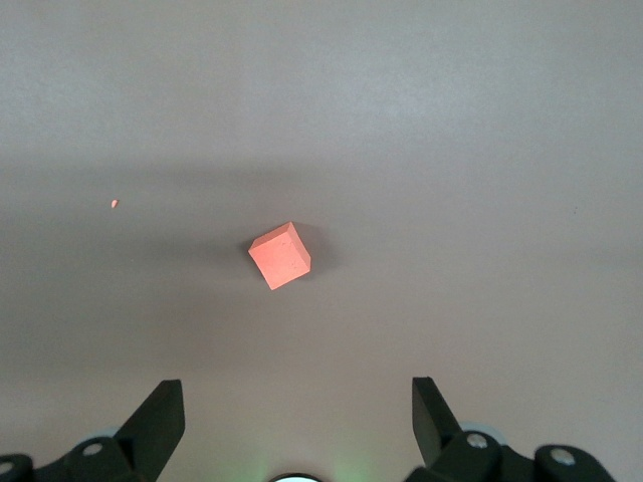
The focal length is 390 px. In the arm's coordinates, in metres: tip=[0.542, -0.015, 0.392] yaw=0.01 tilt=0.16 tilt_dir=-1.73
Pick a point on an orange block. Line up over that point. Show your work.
Orange block: at (281, 257)
Spot straight below the gripper: (320, 207)
Error right in the picture ~ -0.050 m
Error up in the picture ~ -0.056 m
Picture right, in the arm's axes = (cos(yaw), sin(yaw)) = (cos(0.01), sin(0.01)) = (1.000, 0.010)
Picture up, in the arm's axes = (-sin(yaw), cos(yaw)) = (-0.010, 1.000)
Move = error right * picture right + error up * picture up = -0.050 * (1.000, 0.010) + (-0.056) * (-0.010, 1.000) = (-0.049, -0.057) m
Goal = tip + move = (0.542, -0.015) + (-0.049, -0.057) = (0.493, -0.072) m
Length of the move = sqrt((-0.049)**2 + (-0.057)**2) = 0.075 m
Lined up before moving (within 0.02 m)? 0.075 >= 0.02, so no
